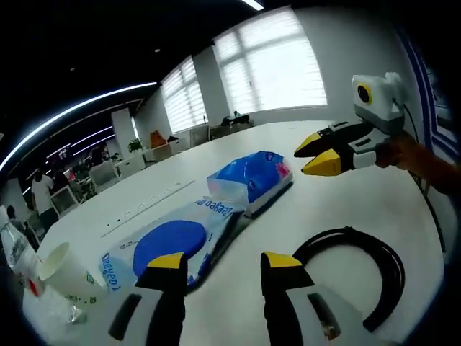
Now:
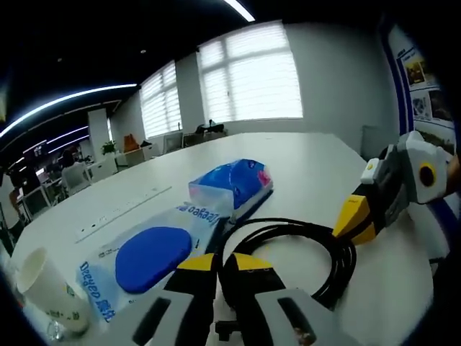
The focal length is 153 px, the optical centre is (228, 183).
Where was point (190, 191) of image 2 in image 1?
[209, 185]
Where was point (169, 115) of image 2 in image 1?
[193, 109]
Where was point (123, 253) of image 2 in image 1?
[141, 245]
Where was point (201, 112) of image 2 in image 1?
[225, 104]
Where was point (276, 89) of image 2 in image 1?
[297, 76]
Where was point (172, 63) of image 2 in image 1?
[189, 58]
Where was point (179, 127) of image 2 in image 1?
[205, 121]
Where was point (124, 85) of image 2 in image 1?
[144, 84]
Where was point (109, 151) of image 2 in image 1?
[135, 148]
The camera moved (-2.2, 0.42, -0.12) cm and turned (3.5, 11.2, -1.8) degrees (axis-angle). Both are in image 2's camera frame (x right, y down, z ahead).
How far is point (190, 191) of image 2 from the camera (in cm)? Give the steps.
Match in image 1: (209, 185)
Lens distortion: small
Without the rotation = (209, 185) rotated by (-3.5, -11.2, 1.8) degrees = (177, 194)
Disparity in x = 177 - 190 = -13 px
Pixels from centre = 177 - 228 = -51 px
Depth = (focal length * move right - pixels from centre * move ahead) / disparity = (153 * (-2.2) - (-51) * (-0.12)) / (-13) = (-336.6 - 6.12) / (-13) = -342.72 / (-13) = 26.4 cm
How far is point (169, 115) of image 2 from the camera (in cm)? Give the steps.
Match in image 1: (193, 109)
Lens distortion: too large to triangulate
Depth: about 346.8 cm
